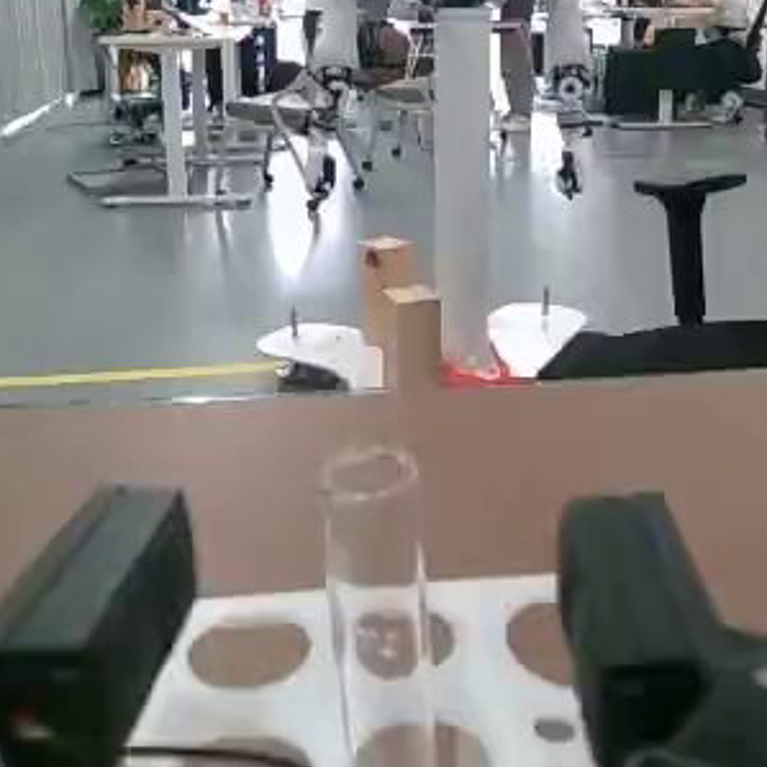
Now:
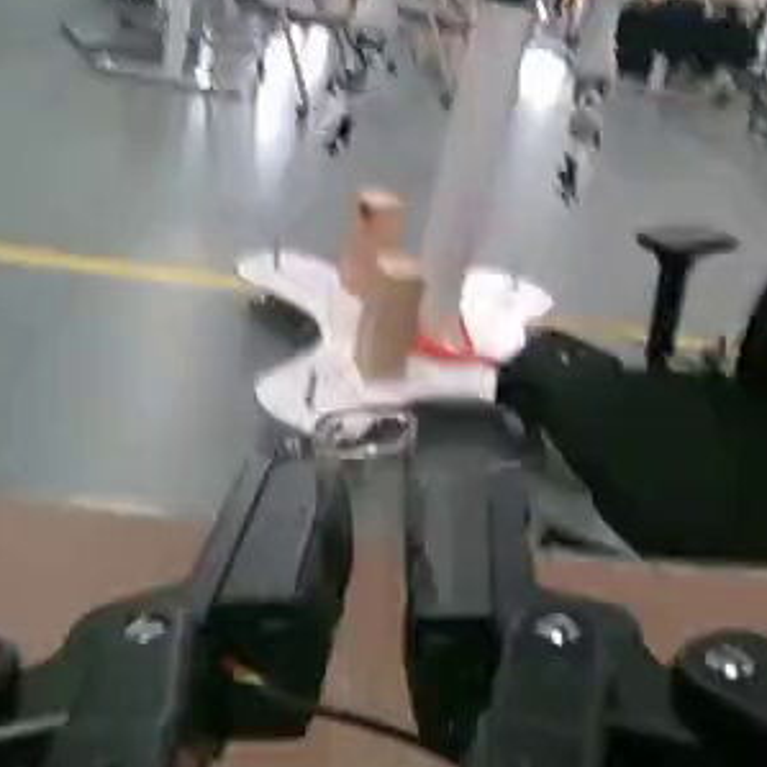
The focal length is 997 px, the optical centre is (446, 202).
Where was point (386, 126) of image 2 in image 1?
[400, 206]
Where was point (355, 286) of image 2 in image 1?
[376, 337]
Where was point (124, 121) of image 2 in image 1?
[136, 247]
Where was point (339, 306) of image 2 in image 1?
[365, 360]
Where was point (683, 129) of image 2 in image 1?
[702, 155]
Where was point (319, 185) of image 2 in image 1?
[337, 265]
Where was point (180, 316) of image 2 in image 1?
[208, 407]
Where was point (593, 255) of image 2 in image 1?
[630, 279]
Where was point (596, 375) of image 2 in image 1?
[626, 343]
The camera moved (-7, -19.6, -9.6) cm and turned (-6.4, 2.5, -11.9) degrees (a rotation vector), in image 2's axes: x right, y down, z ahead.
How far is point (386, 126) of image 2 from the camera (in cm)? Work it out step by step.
In image 1: (400, 206)
Lens distortion: small
With the camera's turn undone = (400, 206) rotated by (6.4, -2.5, 11.9) degrees = (368, 81)
Parallax in y = 81 − 126 = -45 px
Pixels from centre = 81 − 202 = -121 px
Depth = (focal length × move down − pixels from centre × move ahead) / parallax = (997 × (-19.6) − (-121) × (-9.6)) / (-45) = (-19541.2 − 1161.6) / (-45) = -20702.8 / (-45) = 460.1 cm
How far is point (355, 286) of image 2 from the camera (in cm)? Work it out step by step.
In image 1: (376, 337)
Lens distortion: small
With the camera's turn undone = (376, 337) rotated by (6.4, -2.5, 11.9) degrees = (318, 204)
Parallax in y = 204 − 286 = -82 px
Pixels from centre = 204 − 202 = 2 px
Depth = (focal length × move down − pixels from centre × move ahead) / parallax = (997 × (-19.6) − 2 × (-9.6)) / (-82) = (-19541.2 − (-19.2)) / (-82) = -19522 / (-82) = 238.1 cm
